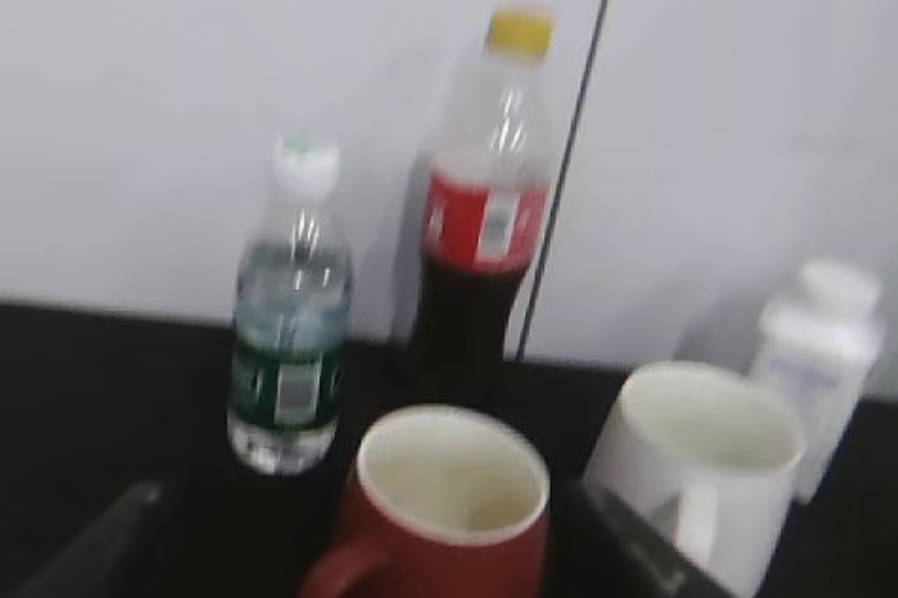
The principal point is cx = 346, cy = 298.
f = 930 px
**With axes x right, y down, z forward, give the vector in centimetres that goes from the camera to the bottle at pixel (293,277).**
[-2.5, -0.9, 43.8]

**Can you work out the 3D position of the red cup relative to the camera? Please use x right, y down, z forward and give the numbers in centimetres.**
[2.9, 11.0, 35.2]

